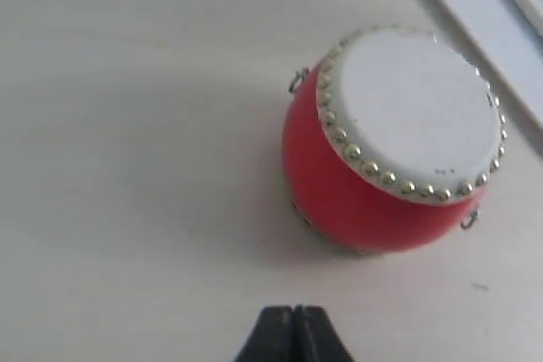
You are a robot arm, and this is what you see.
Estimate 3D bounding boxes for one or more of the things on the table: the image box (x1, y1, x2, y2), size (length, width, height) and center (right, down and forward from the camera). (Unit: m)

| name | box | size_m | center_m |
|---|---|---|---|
| red drum | [283, 28, 506, 252] | [0.125, 0.114, 0.107] | [0.071, -0.014, 0.360] |

